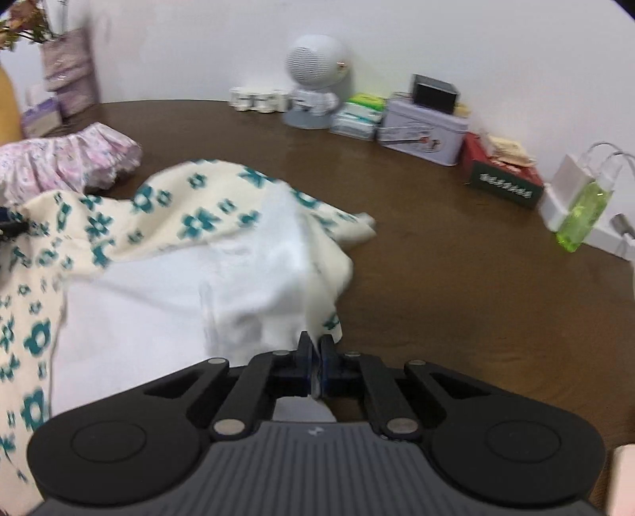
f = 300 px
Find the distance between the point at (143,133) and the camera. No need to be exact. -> 36 cm
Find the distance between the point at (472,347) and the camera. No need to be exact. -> 18 cm
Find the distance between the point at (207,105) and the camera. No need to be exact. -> 43 cm
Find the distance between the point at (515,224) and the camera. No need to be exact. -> 27 cm
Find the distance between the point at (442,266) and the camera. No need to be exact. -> 22 cm
